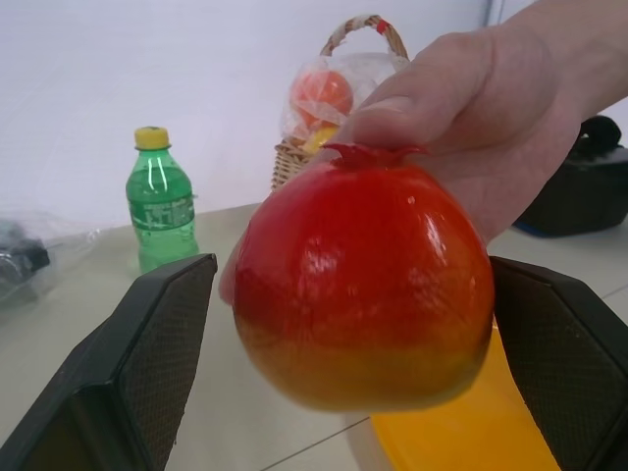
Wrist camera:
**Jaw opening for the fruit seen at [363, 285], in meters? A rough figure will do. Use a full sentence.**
The fruit seen at [363, 285] measures 0.06 m across.

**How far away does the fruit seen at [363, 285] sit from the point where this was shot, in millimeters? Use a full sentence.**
Measured from the camera, the fruit seen at [363, 285] is 78 mm away.

